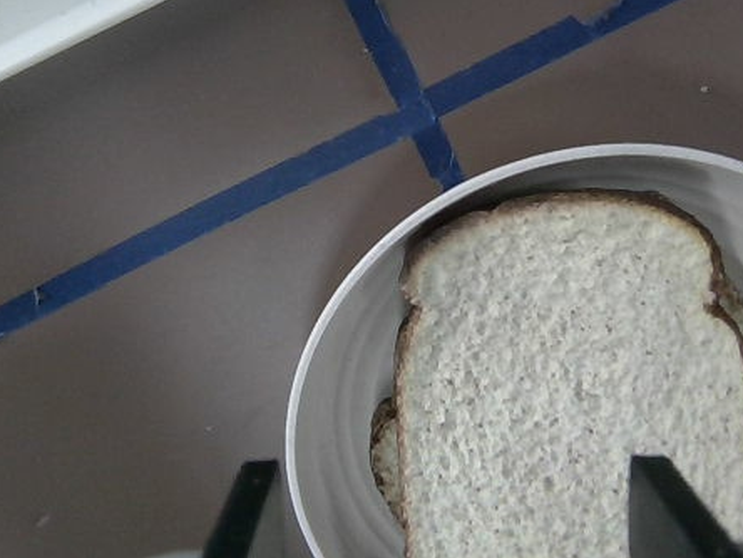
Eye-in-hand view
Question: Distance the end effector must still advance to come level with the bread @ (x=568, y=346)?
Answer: ~6.7cm

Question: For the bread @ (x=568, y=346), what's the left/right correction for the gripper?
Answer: right 3.8cm

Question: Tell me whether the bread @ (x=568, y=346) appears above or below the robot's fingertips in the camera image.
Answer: above

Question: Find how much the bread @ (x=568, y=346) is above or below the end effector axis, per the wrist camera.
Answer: up 1.1cm

